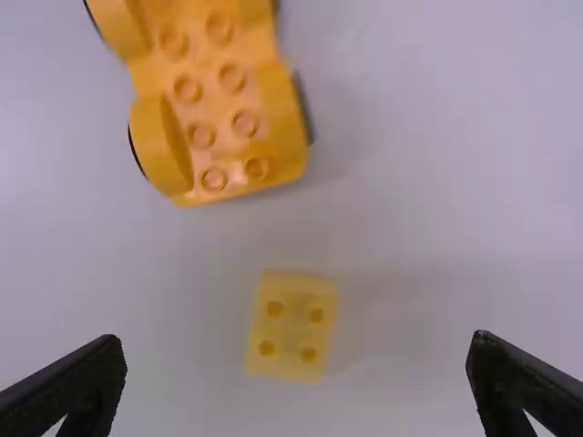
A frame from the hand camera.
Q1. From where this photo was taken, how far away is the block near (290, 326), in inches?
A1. Close to 5.7 in.

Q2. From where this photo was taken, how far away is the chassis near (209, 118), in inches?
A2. Close to 4.9 in.

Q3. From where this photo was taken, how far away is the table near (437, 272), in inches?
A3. Close to 6.3 in.

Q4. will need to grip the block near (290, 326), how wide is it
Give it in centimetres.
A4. 3.3 cm

